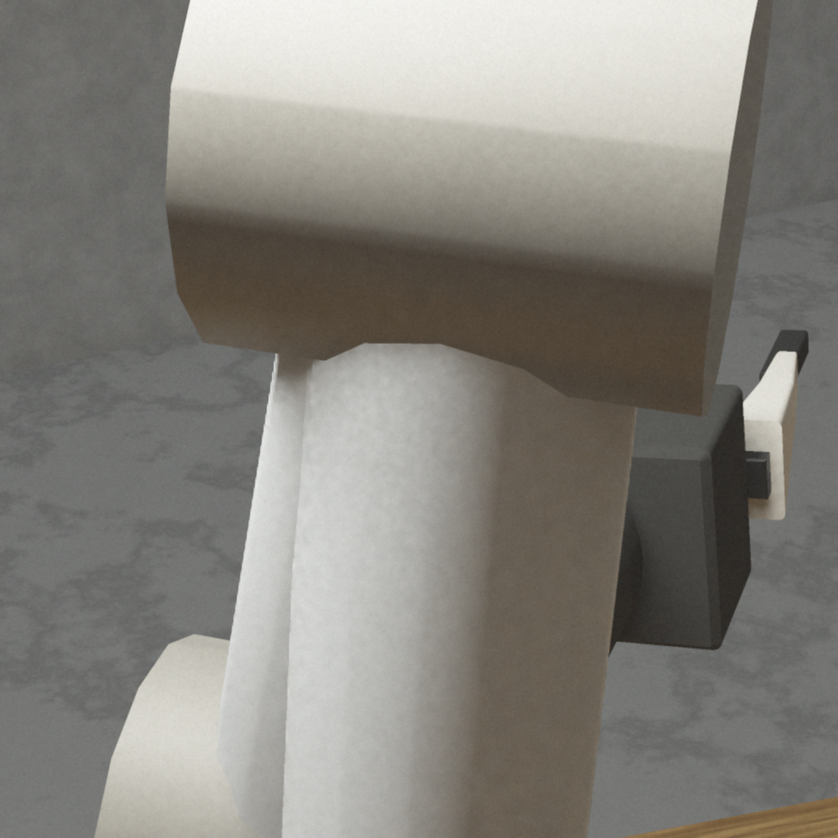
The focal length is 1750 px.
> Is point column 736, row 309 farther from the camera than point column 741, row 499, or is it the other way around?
point column 736, row 309
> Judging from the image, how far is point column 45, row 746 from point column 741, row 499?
179.7 centimetres
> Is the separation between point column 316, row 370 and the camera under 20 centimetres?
nope
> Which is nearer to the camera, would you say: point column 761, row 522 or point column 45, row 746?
point column 45, row 746
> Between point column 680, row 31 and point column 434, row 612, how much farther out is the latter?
3.7 centimetres
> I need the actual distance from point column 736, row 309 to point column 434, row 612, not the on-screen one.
324.6 centimetres
